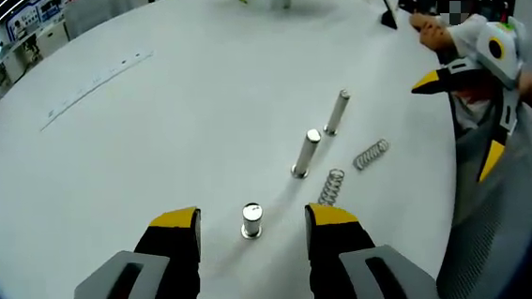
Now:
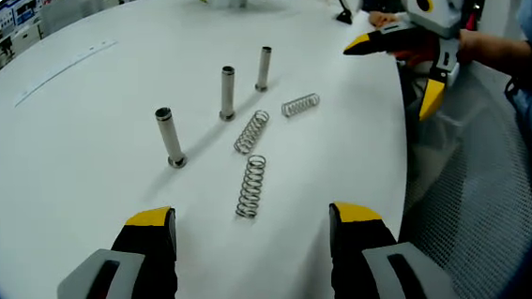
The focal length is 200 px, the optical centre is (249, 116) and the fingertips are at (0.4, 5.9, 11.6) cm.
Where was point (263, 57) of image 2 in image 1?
[339, 105]
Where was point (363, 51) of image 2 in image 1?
[431, 90]
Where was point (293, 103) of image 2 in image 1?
[364, 153]
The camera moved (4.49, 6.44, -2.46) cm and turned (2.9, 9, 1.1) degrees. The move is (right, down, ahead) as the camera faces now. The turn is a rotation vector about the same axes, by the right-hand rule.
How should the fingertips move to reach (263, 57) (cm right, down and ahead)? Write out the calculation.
In image 1: (339, 105)
Lens distortion: small
Corrected for the turn = (339, 105) rotated by (-2.9, -9, -1.1) degrees = (303, 114)
Shift in y = 114 - 57 = 57 px
Pixels from centre = 114 - 116 = -2 px
Depth = (focal length · move down - pixels from centre · move ahead) / shift = (200 · 6.44 - (-2) · (-2.46)) / 57 = (1288 - 4.92) / 57 = 1283.08 / 57 = 22.5 cm
Right of the camera ≈ 1.6 cm
Down from the camera ≈ -6.9 cm
Offset = (right, down, depth) - fingertips = (1.6, -6.9, 22.5) - (0.4, 5.9, 11.6) = (1.2, -12.8, 10.9) cm
Between the fingers? no
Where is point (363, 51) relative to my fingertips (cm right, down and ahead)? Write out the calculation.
In image 1: (431, 90)
Lens distortion: significant, but it mostly cancels in the depth
Corrected for the turn = (431, 90) rotated by (-2.9, -9, -1.1) degrees = (379, 100)
Shift in y = 100 - 51 = 49 px
Pixels from centre = 100 - 116 = -16 px
Depth = (focal length · move down - pixels from centre · move ahead) / shift = (200 · 6.44 - (-16) · (-2.46)) / 49 = (1288 - 39.36) / 49 = 1248.64 / 49 = 25.5 cm
Right of the camera ≈ 17.2 cm
Down from the camera ≈ -9.9 cm
Offset = (right, down, depth) - fingertips = (17.2, -9.9, 25.5) - (0.4, 5.9, 11.6) = (16.8, -15.8, 13.9) cm
Between the fingers? no
